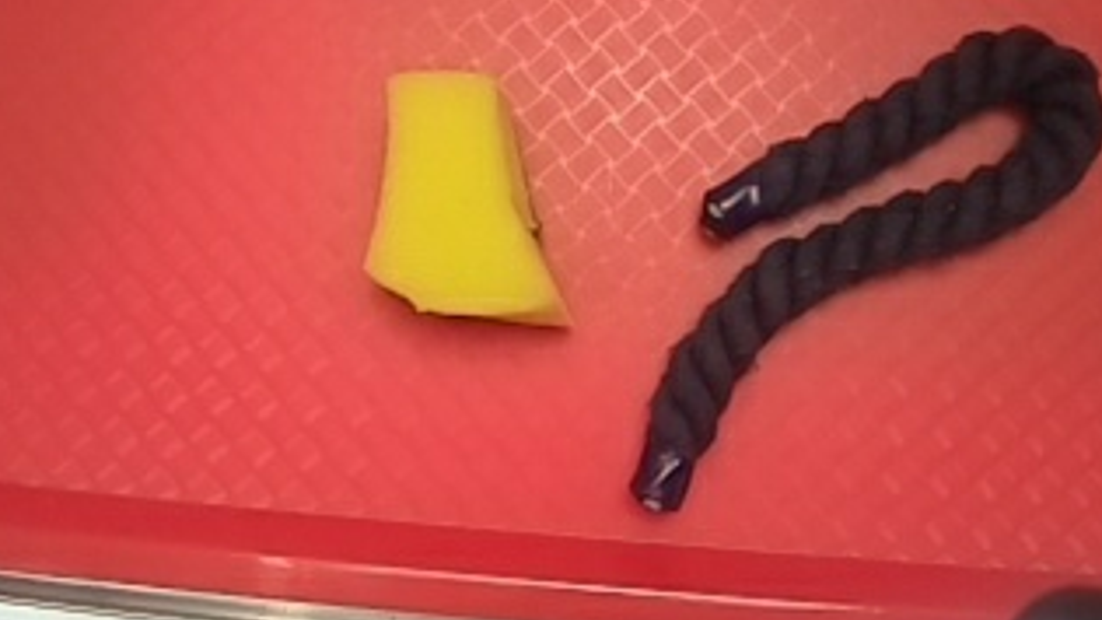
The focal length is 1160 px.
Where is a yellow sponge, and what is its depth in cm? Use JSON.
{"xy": [453, 250], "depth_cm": 25.9}
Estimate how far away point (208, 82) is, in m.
0.294
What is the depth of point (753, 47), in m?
0.288
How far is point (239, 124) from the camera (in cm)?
29.3
